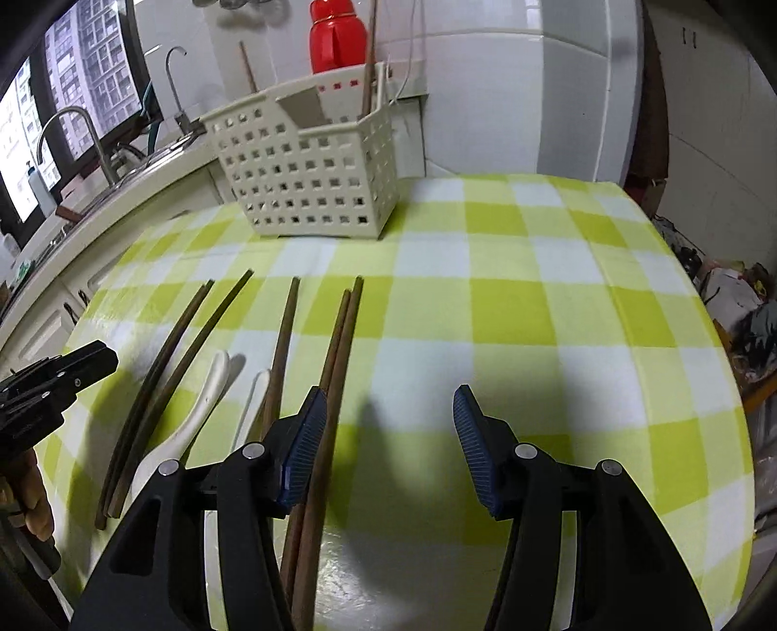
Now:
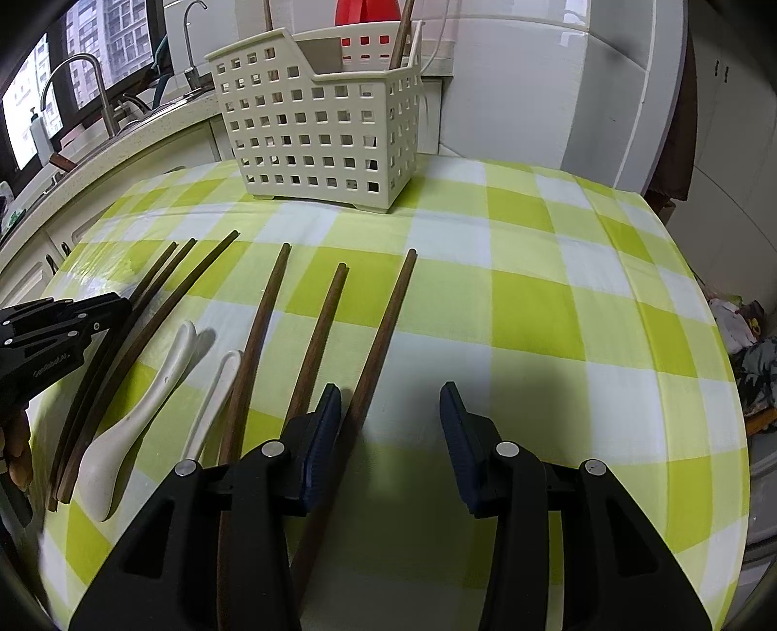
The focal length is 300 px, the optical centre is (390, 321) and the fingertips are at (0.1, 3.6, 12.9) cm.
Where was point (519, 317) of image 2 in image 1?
[498, 316]
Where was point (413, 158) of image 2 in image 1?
[395, 187]
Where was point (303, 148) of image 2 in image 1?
[299, 192]
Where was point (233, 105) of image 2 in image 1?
[232, 160]
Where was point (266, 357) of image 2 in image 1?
[290, 372]
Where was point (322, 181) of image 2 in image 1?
[319, 219]
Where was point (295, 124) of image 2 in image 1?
[289, 172]
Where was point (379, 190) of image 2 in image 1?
[367, 221]
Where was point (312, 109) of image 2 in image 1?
[301, 159]
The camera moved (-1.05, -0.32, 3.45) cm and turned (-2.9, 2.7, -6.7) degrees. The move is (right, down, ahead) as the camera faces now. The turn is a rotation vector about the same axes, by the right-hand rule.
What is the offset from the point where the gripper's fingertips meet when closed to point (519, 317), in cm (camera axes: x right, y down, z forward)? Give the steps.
Same point in image 1: (498, 316)
Lens distortion: too large to triangulate
Depth by eye ≈ 15.6 cm
Right of the camera ≈ 7.2 cm
Down from the camera ≈ -0.2 cm
From the fingertips = (right, down, depth) − fingertips = (7.2, -0.2, 15.6) − (0.1, 3.6, 12.9) = (7.1, -3.8, 2.7) cm
Would the fingertips close on that exact spot? no
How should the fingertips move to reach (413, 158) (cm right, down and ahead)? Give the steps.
Same point in image 1: (395, 187)
Lens distortion: large, but it has little effect on this depth
Without the rotation = (395, 187) rotated by (2.9, -2.7, 6.7) degrees = (398, 169)
Disparity in x = 398 − 413 = -15 px
Pixels from centre = 398 − 390 = 8 px
Depth = (focal length × move right − pixels from centre × move ahead) / disparity = (300 × (-1.05) − 8 × 3.45) / (-15) = (-315 − 27.6) / (-15) = -342.6 / (-15) = 22.8 cm
Right of the camera ≈ 2.0 cm
Down from the camera ≈ -13.8 cm
From the fingertips = (right, down, depth) − fingertips = (2.0, -13.8, 22.8) − (0.1, 3.6, 12.9) = (1.9, -17.4, 9.9) cm
Would the fingertips close on that exact spot? no
